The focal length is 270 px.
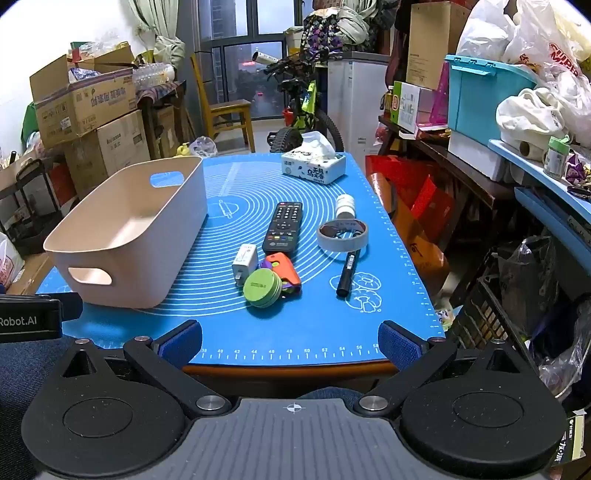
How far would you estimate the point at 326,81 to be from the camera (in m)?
1.788

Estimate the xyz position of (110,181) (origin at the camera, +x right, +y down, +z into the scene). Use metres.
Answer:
(-0.364, -0.153, 0.439)

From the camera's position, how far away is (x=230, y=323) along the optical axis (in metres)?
0.325

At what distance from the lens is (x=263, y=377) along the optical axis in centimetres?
27.9

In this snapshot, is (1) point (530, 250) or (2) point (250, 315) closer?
(2) point (250, 315)

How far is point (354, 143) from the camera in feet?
5.172

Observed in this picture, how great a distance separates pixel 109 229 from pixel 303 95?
1.104 meters

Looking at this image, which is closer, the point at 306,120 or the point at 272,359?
the point at 272,359

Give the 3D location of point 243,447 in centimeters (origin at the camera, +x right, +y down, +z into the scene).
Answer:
(-1.0, 3.6, 4.3)

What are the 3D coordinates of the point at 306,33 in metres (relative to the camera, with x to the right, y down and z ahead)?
(0.085, -1.821, 1.680)

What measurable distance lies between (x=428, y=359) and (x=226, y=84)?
348.7 cm

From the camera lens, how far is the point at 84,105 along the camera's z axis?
2.313 ft

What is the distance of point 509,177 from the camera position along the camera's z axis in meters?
0.626

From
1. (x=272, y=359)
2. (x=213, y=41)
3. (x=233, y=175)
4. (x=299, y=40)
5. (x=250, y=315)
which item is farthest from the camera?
(x=213, y=41)

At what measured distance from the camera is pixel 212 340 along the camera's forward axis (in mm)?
305

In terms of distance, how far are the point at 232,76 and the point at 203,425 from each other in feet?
11.469

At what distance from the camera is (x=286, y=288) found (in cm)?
34.7

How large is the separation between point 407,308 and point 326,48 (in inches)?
61.02

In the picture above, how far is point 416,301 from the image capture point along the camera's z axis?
1.129 ft

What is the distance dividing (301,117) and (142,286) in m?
1.091

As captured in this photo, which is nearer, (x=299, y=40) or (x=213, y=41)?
(x=299, y=40)

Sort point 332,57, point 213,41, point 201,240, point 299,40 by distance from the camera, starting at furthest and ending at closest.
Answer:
1. point 213,41
2. point 299,40
3. point 332,57
4. point 201,240
